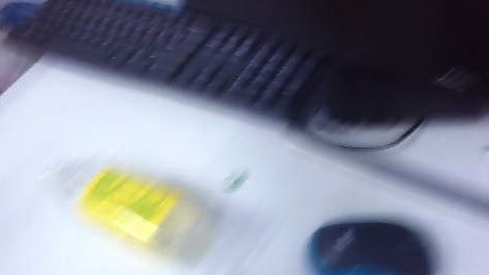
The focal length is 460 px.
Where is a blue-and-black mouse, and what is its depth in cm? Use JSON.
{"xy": [350, 251], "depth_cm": 34.8}
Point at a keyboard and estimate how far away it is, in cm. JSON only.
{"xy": [206, 54], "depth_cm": 52.3}
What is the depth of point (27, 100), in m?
0.580
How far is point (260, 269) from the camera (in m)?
0.392
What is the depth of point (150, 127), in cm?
51.1
